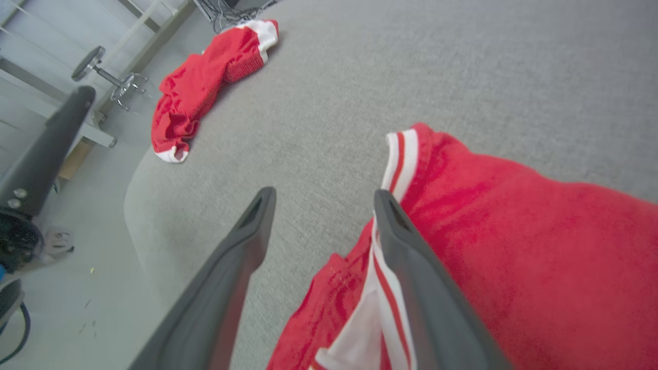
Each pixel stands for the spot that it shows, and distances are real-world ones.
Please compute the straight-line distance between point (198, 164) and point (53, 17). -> 3.028 meters
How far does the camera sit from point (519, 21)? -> 0.183 meters
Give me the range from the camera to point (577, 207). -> 0.093 meters
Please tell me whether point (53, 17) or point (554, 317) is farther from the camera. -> Point (53, 17)
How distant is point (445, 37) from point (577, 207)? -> 0.174 meters
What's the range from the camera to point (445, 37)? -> 0.208 meters
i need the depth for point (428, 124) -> 0.173 meters
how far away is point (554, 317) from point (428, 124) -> 0.126 meters
